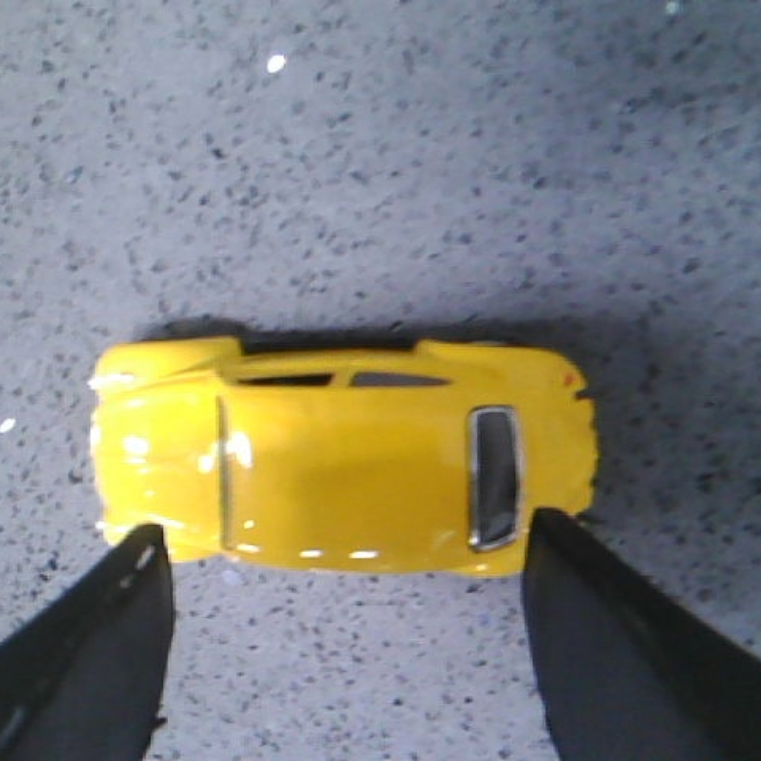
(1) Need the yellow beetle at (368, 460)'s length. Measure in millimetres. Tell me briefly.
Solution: Best guess, 102 millimetres.
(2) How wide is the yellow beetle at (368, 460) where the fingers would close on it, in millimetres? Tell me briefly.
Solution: 43 millimetres or so.
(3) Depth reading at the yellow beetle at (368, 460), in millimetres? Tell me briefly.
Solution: Maybe 136 millimetres.
